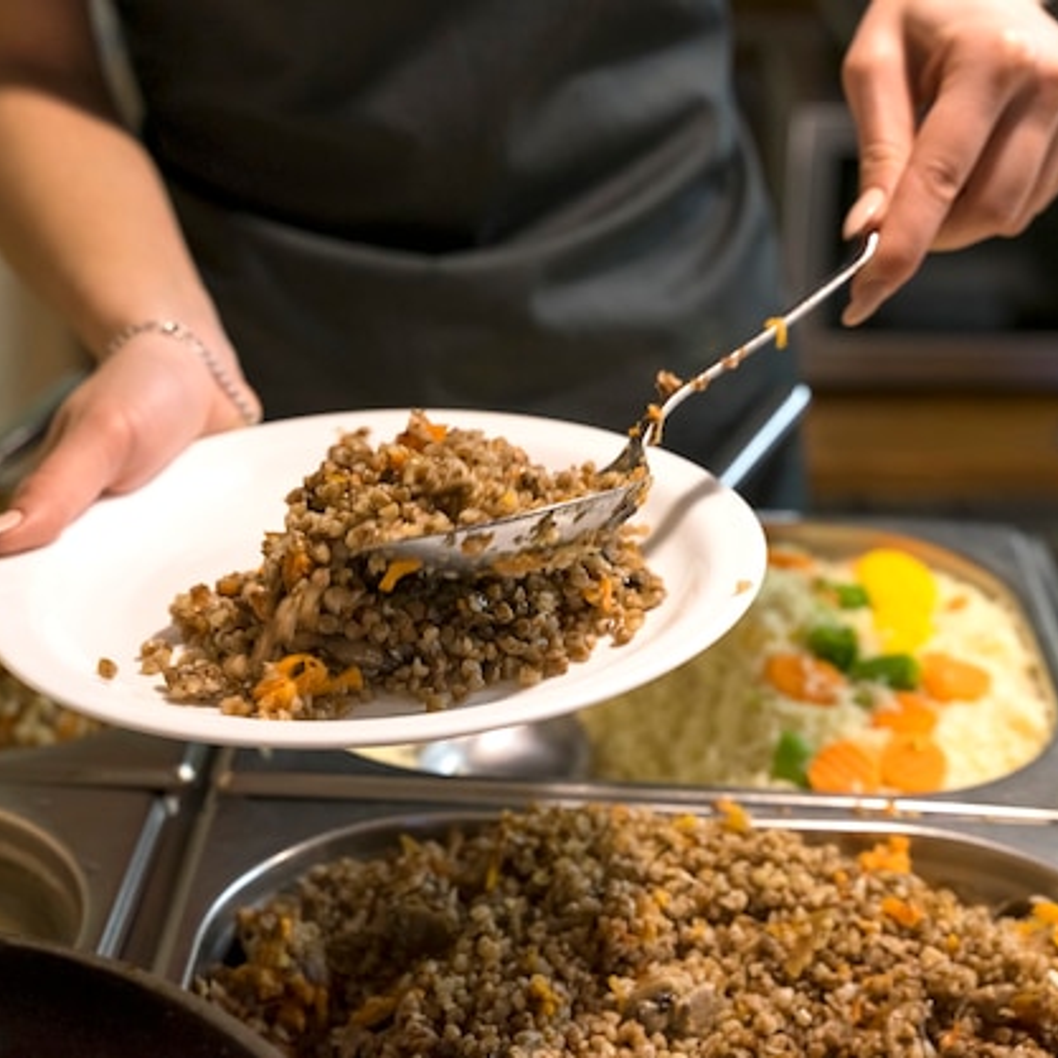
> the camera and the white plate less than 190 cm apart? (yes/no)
yes
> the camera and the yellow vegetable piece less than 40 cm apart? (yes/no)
no
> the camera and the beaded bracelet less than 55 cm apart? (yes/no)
no
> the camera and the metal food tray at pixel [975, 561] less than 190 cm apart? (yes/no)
yes
